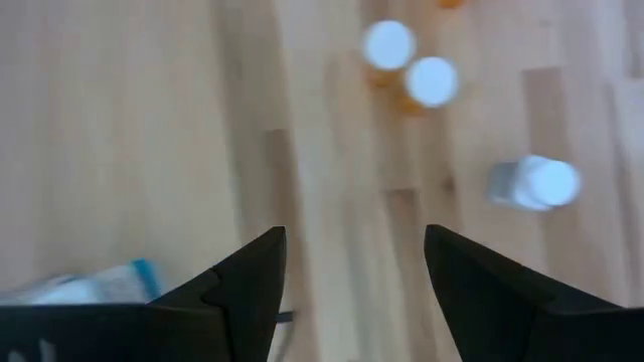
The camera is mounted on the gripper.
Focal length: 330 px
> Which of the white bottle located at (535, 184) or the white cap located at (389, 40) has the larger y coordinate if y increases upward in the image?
the white cap
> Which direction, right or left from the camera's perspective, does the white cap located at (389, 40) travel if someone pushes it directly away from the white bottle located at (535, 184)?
left
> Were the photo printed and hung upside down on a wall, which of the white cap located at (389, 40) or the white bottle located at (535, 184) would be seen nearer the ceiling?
the white bottle
